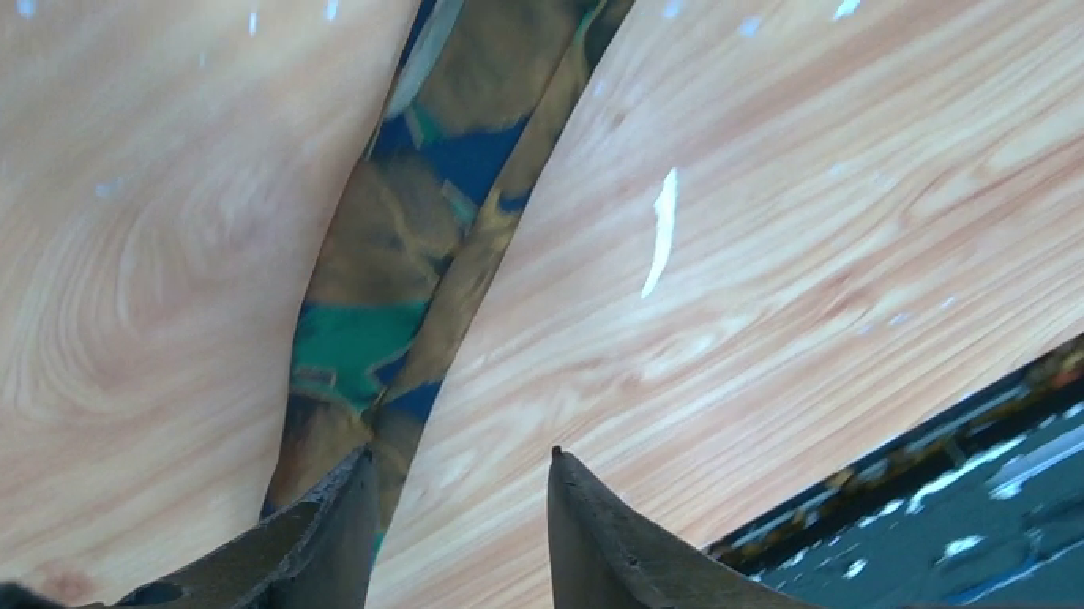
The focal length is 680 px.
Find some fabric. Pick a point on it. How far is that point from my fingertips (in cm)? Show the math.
Where the fingertips would meet: at (461, 465), depth ≈ 14.9 cm
Fabric: at (486, 90), depth ≈ 15.7 cm
Forward = object depth − fingertip depth = 15.7 − 14.9 = 0.8 cm
Right of the fingertips ≈ 0.6 cm
Down from the fingertips ≈ -8.5 cm
Distance = √(forward² + right² + down²) = √(0.8² + 0.6² + (-8.5)²) = 8.6 cm
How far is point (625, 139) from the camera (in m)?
0.178
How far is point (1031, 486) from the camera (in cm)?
25.2
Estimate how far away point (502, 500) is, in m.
0.220
